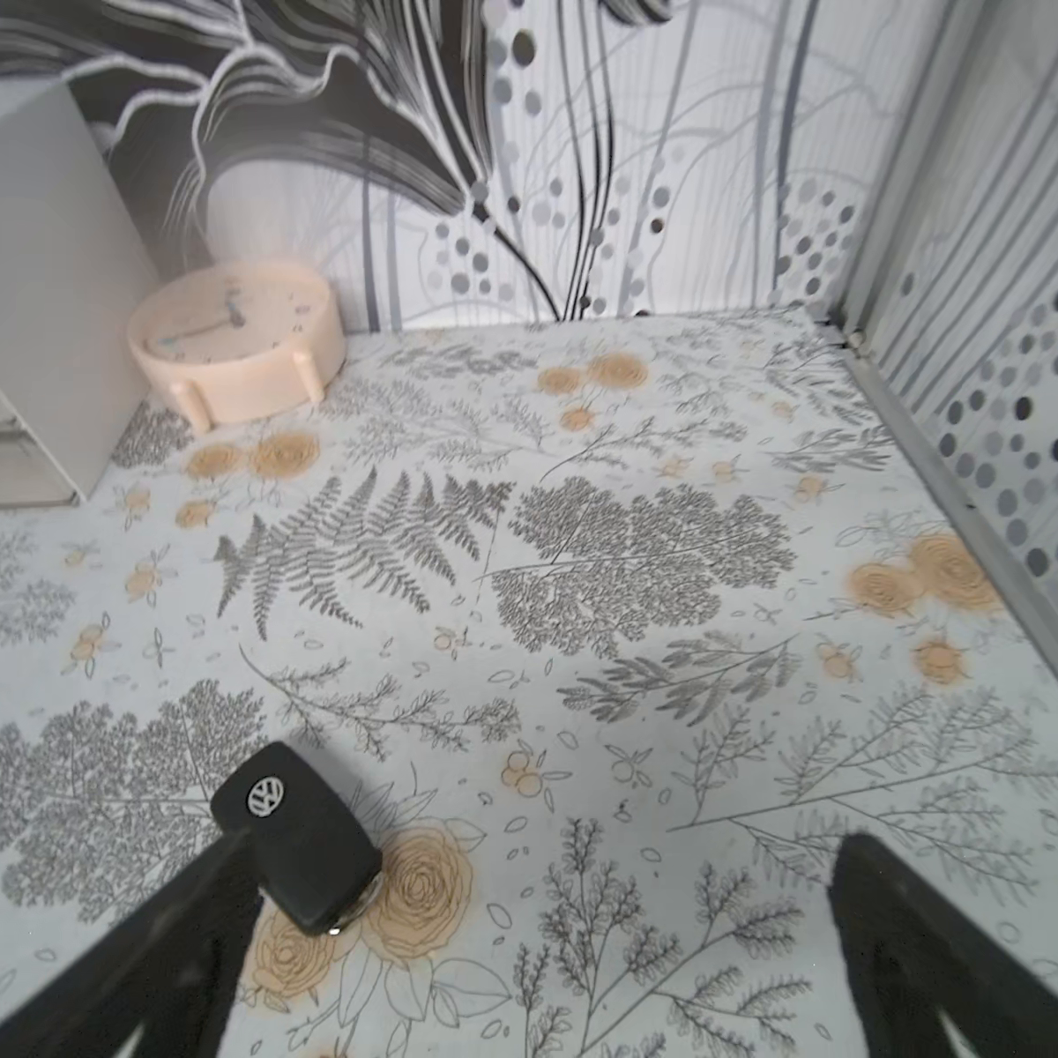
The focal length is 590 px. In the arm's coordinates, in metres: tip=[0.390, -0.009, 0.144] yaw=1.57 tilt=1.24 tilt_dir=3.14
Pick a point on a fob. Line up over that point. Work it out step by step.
Fob: at (315, 853)
Where the gripper would land: (548, 1008)
Gap right in the picture ≈ -0.080 m
Gap up in the picture ≈ 0.038 m
Picture right, in the arm's axes = (cos(yaw), sin(yaw)) = (cos(1.57), sin(1.57)) = (0.001, 1.000)
Picture up, in the arm's axes = (-sin(yaw), cos(yaw)) = (-1.000, 0.001)
Move = gap right × picture right + gap up × picture up = -0.080 × (0.001, 1.000) + 0.038 × (-1.000, 0.001) = (-0.038, -0.080) m
Target = tip + move = (0.390, -0.009) + (-0.038, -0.080) = (0.352, -0.089) m
Length of the move = √((-0.038)² + (-0.080)²) = 0.089 m
Already lined up (within 0.02 m)? 0.089 ≥ 0.02, so no
